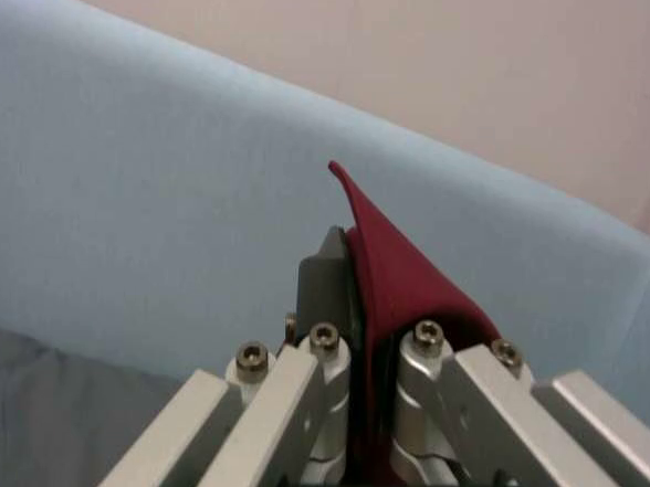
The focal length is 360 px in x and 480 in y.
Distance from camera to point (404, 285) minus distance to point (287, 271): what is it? -44.6cm
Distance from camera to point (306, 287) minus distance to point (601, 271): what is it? -54.0cm
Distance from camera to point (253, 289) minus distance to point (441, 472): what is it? 44.9cm
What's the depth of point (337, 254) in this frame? 11.8cm
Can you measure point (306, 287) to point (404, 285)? 2.9cm
